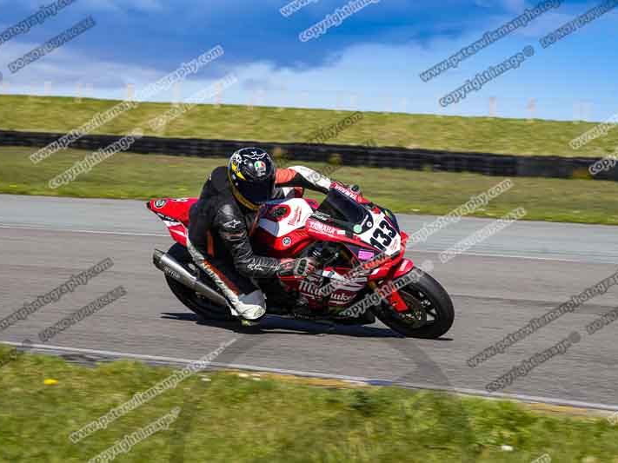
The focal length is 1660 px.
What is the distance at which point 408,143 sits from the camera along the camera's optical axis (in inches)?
2688

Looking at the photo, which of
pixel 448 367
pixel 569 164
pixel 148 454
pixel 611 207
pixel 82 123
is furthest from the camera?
pixel 82 123

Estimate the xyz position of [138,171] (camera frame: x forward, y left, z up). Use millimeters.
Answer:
(46540, 4758, 1675)

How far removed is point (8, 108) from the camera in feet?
258

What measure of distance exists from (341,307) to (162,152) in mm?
37535

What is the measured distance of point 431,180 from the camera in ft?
146

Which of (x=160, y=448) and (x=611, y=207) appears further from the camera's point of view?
(x=611, y=207)

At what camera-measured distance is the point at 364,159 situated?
4630 centimetres

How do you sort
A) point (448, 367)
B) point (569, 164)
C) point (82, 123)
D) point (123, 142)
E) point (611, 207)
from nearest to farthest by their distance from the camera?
point (448, 367) < point (611, 207) < point (569, 164) < point (123, 142) < point (82, 123)

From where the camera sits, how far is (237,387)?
10.9m

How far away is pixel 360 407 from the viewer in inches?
399

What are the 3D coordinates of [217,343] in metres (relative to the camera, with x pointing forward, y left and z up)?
(13.96, 0.76, -0.94)

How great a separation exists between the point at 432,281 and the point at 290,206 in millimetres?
1394

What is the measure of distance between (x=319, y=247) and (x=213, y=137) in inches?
2215

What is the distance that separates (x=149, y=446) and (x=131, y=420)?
2.39 ft

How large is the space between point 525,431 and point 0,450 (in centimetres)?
296

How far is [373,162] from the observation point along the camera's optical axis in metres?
46.2

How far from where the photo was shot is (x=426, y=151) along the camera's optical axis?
46.8 metres

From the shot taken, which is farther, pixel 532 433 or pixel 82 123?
pixel 82 123

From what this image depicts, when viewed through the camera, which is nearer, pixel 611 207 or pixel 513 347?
pixel 513 347

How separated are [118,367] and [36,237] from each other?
12.7 m

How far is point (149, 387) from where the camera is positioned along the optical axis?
1092cm

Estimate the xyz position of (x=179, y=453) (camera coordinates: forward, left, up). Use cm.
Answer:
(898, 70, -120)
